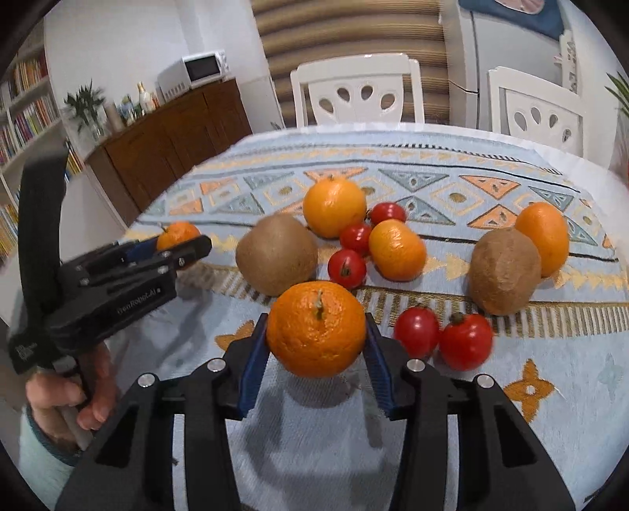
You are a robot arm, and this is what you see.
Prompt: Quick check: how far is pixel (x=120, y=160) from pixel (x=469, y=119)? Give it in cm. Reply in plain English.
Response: About 163.5 centimeters.

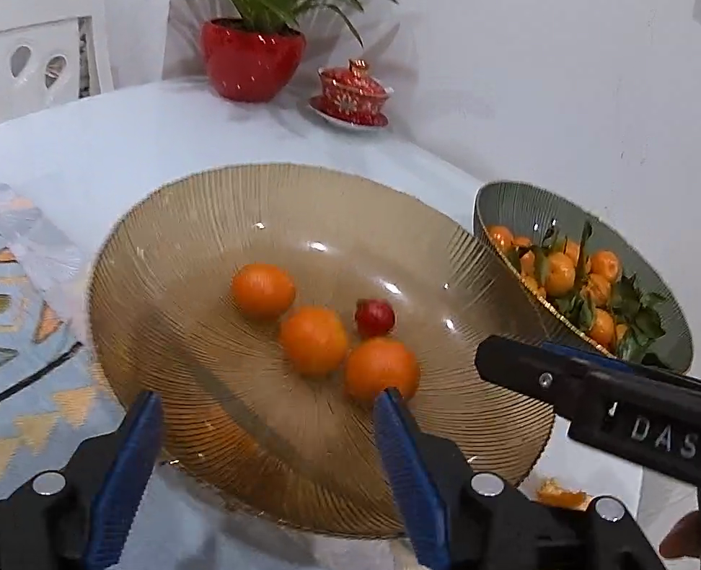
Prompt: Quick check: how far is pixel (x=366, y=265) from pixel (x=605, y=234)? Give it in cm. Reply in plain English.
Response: About 32.6 centimeters.

